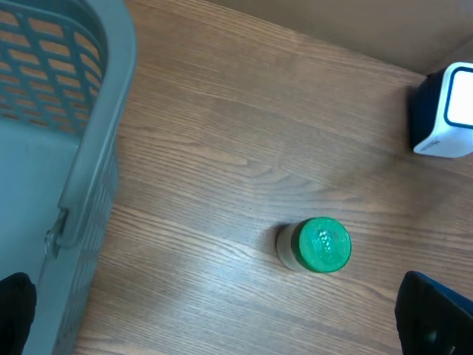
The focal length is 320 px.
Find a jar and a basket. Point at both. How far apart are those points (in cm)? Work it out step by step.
Jar: pixel (314, 245), depth ≈ 37.2 cm
Basket: pixel (12, 69), depth ≈ 29.9 cm
Difference in the image plane ≈ 35.8 cm
Depth difference = 37.2 - 29.9 = 7.3 cm
Distance = sqrt(difference in the image plane^2 + depth difference^2) = sqrt(35.8^2 + 7.3^2) = 36.5 cm
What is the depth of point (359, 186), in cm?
49.1
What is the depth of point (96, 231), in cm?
33.5
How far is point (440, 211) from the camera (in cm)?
49.5
